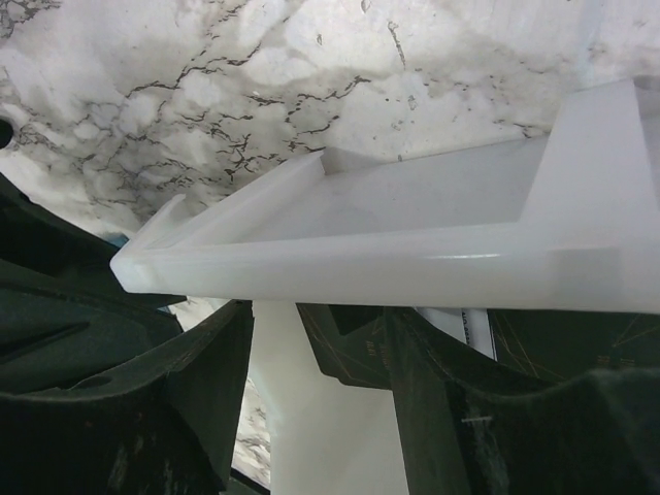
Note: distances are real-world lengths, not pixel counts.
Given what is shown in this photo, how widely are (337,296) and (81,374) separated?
0.126 meters

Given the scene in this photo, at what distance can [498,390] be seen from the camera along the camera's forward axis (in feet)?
0.209

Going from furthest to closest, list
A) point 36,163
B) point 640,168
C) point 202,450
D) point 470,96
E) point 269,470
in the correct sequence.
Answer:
point 269,470 > point 36,163 > point 470,96 > point 202,450 > point 640,168

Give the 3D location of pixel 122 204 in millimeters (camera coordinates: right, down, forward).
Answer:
(-124, -27, 236)

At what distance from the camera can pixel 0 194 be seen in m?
0.171

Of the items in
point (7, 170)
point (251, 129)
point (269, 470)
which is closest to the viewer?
point (251, 129)

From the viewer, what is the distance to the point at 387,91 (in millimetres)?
126

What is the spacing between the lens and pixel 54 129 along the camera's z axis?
9.08 inches

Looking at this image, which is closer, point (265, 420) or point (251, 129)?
point (251, 129)

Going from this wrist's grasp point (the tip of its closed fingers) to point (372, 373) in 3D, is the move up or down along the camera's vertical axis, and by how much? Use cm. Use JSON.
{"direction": "down", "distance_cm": 3.8}

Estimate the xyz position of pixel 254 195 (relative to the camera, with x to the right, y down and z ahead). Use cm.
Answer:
(-2.4, -1.7, 12.5)

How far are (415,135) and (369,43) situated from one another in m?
0.031

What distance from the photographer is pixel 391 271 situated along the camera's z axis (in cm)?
7.1

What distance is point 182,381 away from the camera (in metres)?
0.080

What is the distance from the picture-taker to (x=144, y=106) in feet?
0.602

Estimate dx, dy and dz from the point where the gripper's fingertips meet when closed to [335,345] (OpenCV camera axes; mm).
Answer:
(7, 25, 39)

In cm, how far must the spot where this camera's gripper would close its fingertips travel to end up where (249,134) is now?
7.3

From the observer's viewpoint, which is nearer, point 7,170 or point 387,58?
point 387,58

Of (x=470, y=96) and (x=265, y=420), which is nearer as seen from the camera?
(x=470, y=96)

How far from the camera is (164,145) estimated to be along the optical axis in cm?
19.1

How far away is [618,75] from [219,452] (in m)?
0.137

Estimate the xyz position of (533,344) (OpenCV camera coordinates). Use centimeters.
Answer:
(6.4, 3.0, 12.7)

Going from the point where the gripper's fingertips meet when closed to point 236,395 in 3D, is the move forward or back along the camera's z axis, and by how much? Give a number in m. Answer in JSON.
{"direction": "back", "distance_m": 0.027}

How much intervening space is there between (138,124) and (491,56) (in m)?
0.160

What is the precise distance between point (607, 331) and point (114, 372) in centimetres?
12.8

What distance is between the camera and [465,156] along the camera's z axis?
12.2cm

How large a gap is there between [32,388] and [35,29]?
0.550 ft
